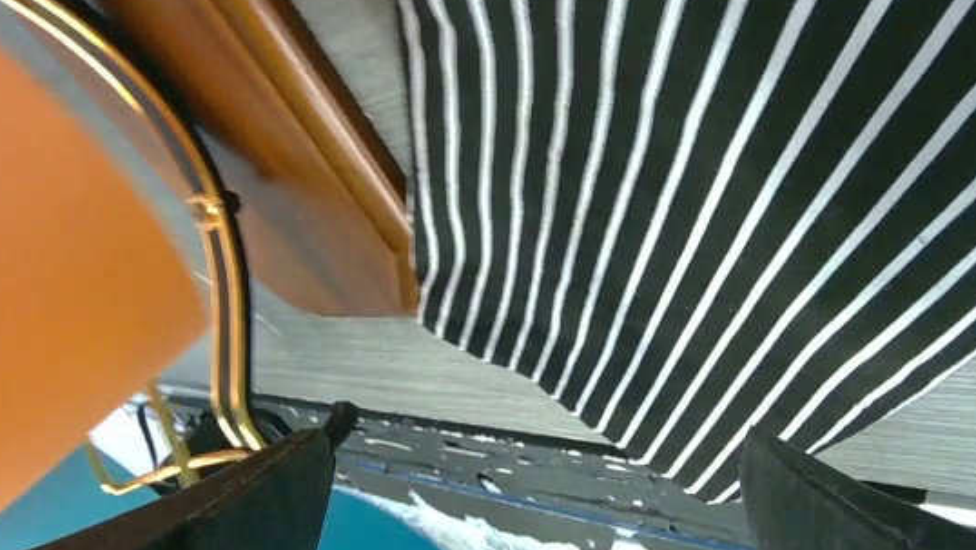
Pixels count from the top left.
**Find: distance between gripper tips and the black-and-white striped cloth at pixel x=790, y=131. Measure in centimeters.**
7.8 centimeters

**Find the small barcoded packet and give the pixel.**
Not in view

